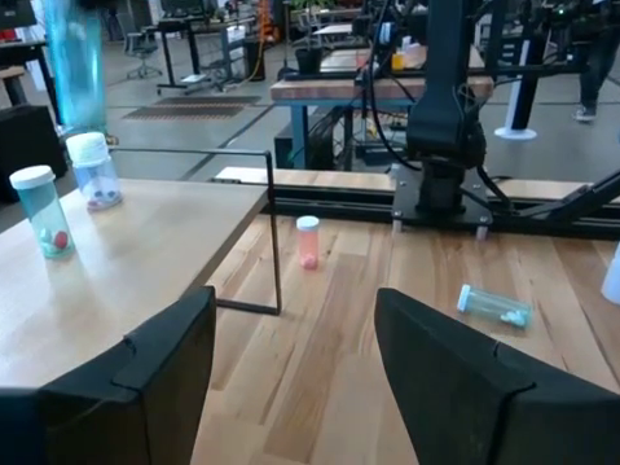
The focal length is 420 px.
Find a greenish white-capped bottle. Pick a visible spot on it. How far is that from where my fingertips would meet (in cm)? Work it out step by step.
Where the fingertips would meet: pixel (304, 308), depth ≈ 11.0 cm
Greenish white-capped bottle: pixel (47, 216), depth ≈ 29.0 cm
Forward = object depth - fingertip depth = 29.0 - 11.0 = 18.0 cm
Right of the fingertips ≈ -16.2 cm
Down from the fingertips ≈ -3.2 cm
Distance = √(forward² + right² + down²) = √(18.0² + (-16.2)² + (-3.2)²) = 24.4 cm
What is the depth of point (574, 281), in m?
0.44
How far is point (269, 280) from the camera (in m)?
0.50
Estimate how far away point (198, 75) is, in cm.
518.1
